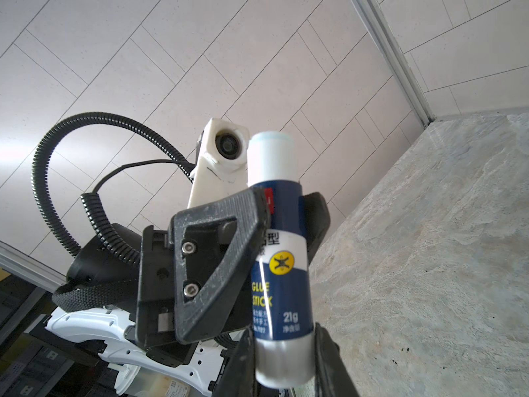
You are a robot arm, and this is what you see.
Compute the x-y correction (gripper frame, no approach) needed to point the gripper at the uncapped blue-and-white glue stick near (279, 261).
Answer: You'd move 0.002 metres to the left and 0.034 metres up.
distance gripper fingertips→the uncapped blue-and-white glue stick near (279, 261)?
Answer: Close to 0.035 metres.
